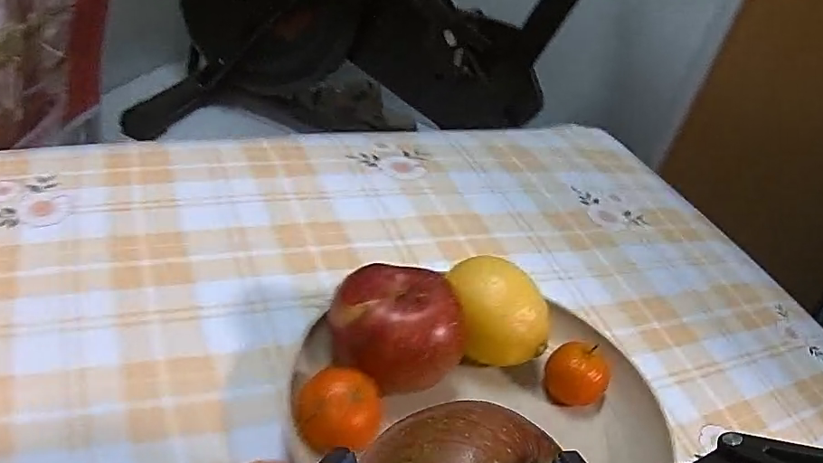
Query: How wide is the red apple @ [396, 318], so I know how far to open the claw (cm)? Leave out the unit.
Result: 6.2
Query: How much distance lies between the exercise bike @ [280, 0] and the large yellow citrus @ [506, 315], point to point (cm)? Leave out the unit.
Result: 114.9
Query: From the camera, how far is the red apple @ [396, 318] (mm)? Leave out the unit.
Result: 302
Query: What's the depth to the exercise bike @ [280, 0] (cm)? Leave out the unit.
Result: 123.5
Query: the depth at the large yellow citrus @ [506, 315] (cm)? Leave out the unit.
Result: 34.0
